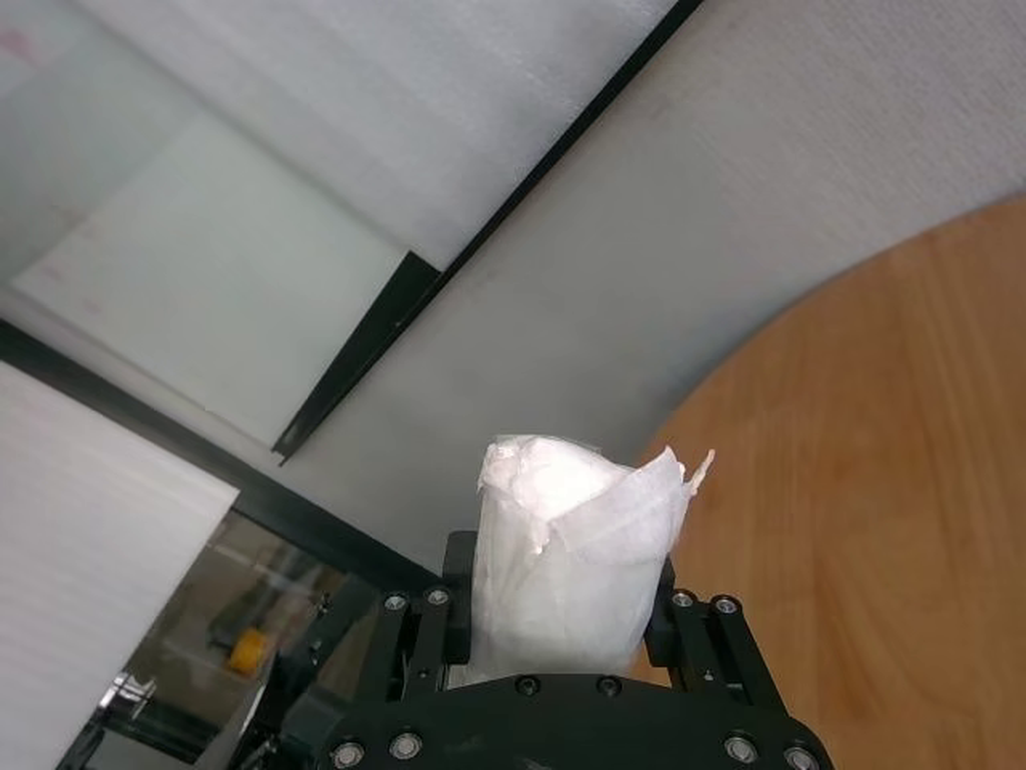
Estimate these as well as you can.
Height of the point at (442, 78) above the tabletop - 35.2cm
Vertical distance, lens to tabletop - 29.5cm
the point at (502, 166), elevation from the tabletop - 27.2cm
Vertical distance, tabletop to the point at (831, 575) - 0.0cm
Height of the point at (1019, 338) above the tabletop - 0.0cm
